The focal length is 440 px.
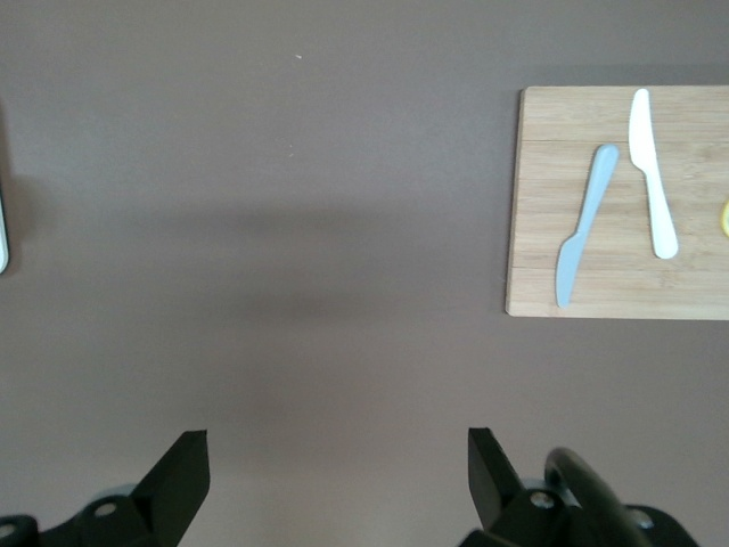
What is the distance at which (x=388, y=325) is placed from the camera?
0.506 meters

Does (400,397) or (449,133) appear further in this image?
(400,397)

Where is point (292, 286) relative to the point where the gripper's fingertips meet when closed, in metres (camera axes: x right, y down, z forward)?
(-0.074, -0.047, 0.337)

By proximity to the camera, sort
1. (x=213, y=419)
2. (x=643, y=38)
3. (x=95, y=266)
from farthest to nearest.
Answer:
1. (x=213, y=419)
2. (x=95, y=266)
3. (x=643, y=38)

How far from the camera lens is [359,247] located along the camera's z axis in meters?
0.489

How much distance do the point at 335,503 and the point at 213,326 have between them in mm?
273

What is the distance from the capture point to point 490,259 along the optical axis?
19.10 inches

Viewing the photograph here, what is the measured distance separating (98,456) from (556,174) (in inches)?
25.30

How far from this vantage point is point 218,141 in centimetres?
47.0

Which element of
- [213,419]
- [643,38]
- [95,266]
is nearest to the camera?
[643,38]

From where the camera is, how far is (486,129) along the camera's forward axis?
0.456 meters

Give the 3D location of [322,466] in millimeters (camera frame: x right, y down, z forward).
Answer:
(-55, 239, 548)

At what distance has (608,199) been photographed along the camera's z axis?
1.488 ft

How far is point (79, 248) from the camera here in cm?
50.1

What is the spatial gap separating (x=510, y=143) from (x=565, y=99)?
0.065 metres

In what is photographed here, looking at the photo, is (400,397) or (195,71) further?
(400,397)

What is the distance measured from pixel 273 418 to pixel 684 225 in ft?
1.661

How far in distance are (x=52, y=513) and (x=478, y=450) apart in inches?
26.95

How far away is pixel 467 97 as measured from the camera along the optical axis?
0.450 m

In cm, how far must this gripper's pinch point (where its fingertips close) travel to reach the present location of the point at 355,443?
40.3

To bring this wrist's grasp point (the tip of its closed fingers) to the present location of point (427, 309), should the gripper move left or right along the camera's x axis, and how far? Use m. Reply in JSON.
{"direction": "right", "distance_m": 0.079}

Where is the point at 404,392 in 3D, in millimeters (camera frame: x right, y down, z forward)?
(45, 139, 523)

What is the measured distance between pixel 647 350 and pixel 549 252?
6.73 inches

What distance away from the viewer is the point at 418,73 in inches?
17.61

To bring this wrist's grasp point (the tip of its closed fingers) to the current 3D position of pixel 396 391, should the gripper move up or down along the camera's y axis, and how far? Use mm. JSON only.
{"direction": "down", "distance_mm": 78}

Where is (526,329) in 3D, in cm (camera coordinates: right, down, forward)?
(18.2, 6.2, 50.1)
